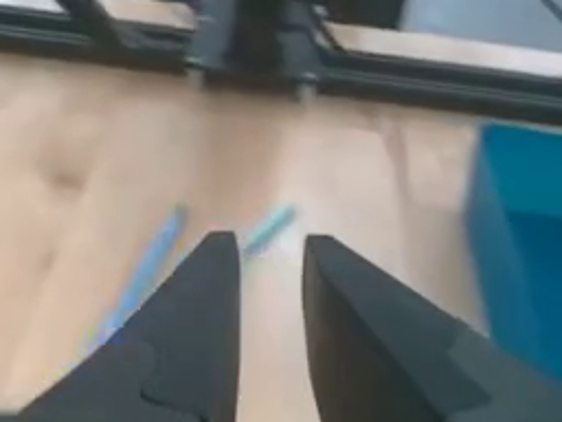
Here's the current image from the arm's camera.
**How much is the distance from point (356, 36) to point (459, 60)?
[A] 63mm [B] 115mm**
B

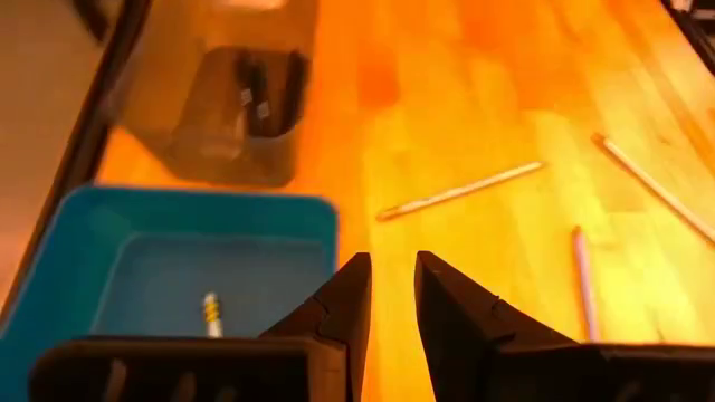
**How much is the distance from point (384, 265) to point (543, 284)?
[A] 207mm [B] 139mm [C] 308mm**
B

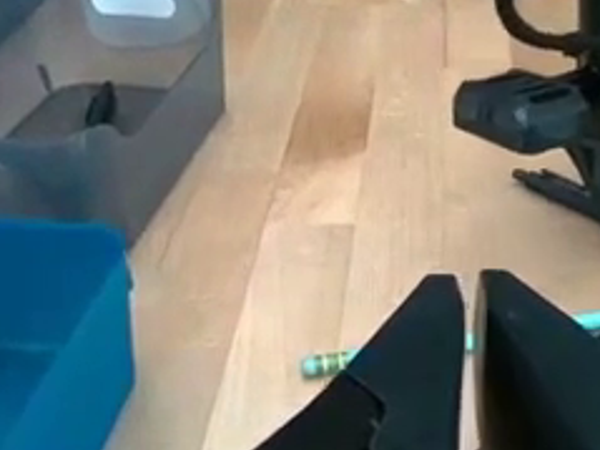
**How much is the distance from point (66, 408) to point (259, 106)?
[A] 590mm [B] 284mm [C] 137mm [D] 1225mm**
B

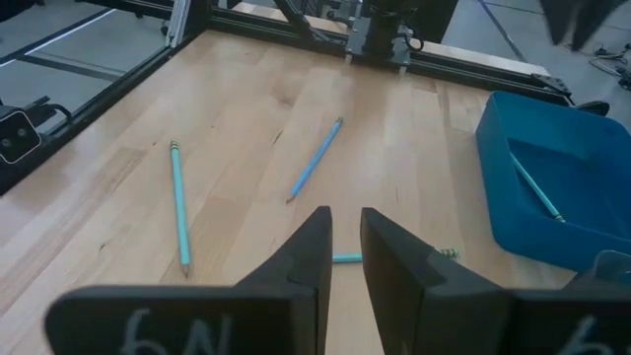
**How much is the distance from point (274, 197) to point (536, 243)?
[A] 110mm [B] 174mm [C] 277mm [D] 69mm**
C

